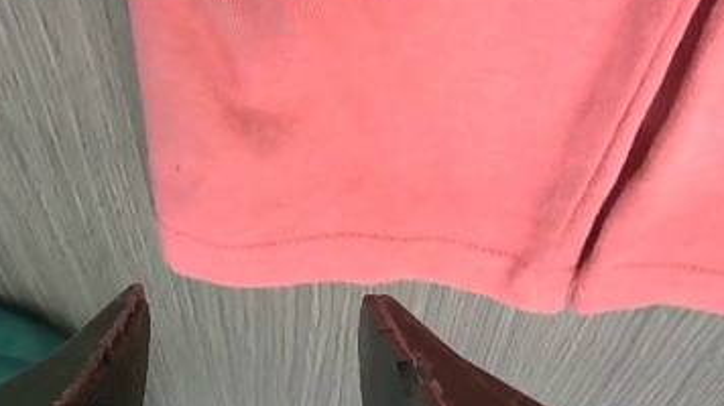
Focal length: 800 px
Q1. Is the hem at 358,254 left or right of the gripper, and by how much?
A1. Right by 29 millimetres

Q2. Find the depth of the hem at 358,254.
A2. 247 millimetres

